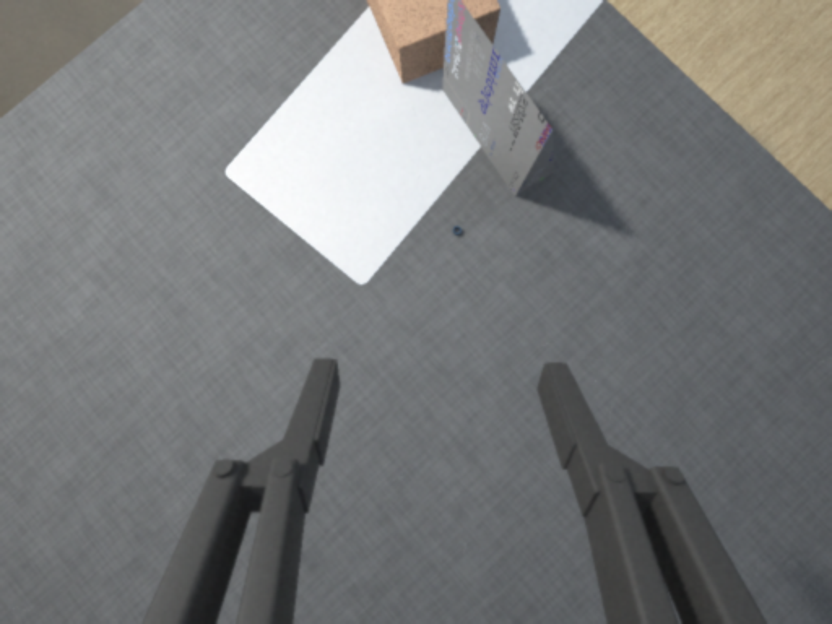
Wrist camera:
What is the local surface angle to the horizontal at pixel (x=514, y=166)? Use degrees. Around 90 degrees
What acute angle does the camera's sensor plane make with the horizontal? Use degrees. Around 6 degrees
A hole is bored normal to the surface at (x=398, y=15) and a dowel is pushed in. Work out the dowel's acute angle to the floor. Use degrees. Around 90 degrees
